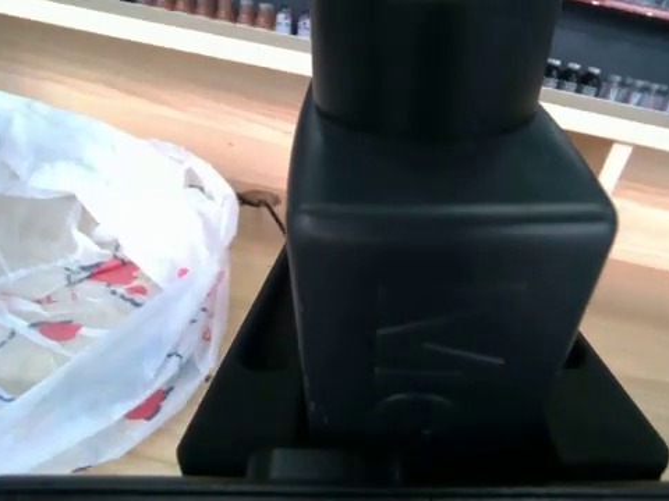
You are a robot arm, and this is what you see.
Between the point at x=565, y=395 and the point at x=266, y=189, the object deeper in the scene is the point at x=266, y=189.
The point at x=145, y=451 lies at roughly 249 millimeters from the camera.
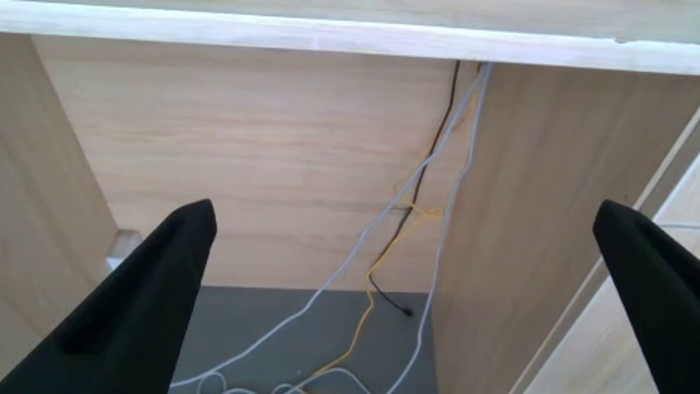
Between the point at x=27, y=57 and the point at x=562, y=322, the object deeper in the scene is the point at x=27, y=57.
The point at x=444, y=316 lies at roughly 1096 millimeters from the camera.
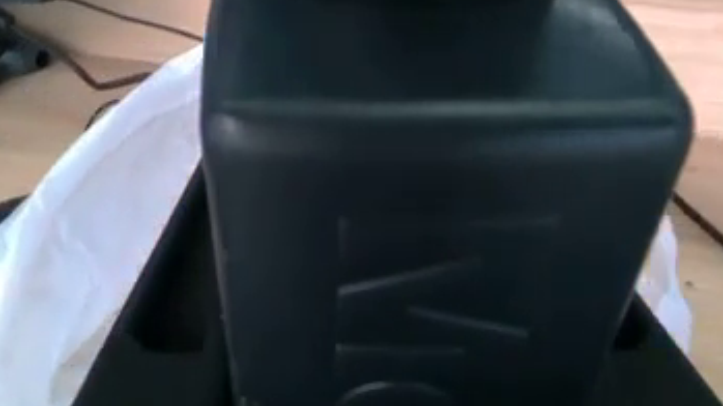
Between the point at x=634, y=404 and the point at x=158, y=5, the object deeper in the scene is the point at x=158, y=5.
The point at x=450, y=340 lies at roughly 63 millimeters from the camera.
